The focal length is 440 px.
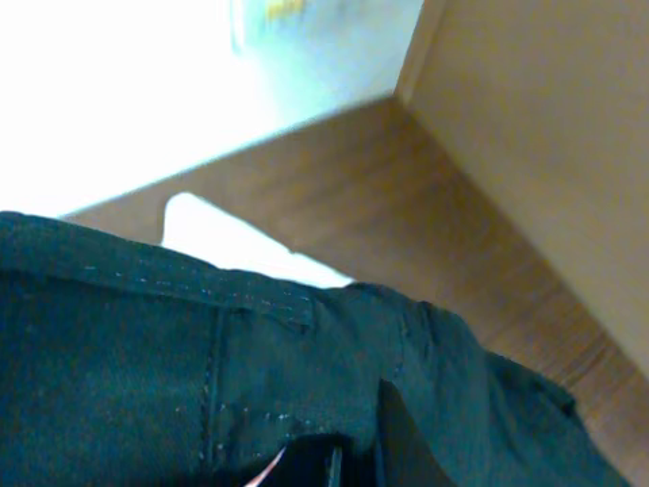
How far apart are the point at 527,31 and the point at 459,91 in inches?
4.30

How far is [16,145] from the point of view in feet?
1.200

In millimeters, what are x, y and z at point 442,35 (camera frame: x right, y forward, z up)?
(138, 499, 242)

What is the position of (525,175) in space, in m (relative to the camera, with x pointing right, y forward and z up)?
(0.226, 0.476, 0.077)

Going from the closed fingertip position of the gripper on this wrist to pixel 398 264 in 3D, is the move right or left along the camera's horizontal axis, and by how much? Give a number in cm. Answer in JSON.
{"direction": "right", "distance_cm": 7.3}

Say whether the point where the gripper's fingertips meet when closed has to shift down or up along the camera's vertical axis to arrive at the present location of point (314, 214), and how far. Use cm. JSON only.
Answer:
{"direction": "up", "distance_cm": 6.6}

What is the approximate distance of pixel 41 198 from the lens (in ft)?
1.379

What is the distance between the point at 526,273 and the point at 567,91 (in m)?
0.195

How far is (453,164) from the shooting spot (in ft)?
1.789

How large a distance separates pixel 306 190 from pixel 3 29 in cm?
28.6

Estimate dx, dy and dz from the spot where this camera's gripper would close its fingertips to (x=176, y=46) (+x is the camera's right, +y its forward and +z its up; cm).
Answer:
(-12.9, 27.6, 19.8)

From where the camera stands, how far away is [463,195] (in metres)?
0.522

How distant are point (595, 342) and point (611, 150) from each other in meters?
0.202

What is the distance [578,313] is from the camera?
0.460m

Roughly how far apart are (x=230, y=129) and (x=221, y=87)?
6.2cm

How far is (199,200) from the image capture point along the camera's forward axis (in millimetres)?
474

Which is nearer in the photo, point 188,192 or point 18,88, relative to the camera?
point 18,88

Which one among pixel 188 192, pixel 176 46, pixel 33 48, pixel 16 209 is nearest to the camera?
pixel 33 48

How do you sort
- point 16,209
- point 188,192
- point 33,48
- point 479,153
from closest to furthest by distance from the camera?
1. point 33,48
2. point 16,209
3. point 188,192
4. point 479,153

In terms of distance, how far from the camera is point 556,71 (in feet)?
1.318

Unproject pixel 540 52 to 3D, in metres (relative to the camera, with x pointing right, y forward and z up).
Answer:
(0.209, 0.408, 0.186)

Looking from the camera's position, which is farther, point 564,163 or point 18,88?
point 564,163

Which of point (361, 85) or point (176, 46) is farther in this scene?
point (361, 85)

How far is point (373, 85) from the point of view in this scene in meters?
0.563

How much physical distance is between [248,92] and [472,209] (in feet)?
0.934

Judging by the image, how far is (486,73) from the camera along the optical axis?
0.469 m

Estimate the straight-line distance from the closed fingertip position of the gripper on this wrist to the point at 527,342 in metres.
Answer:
0.403
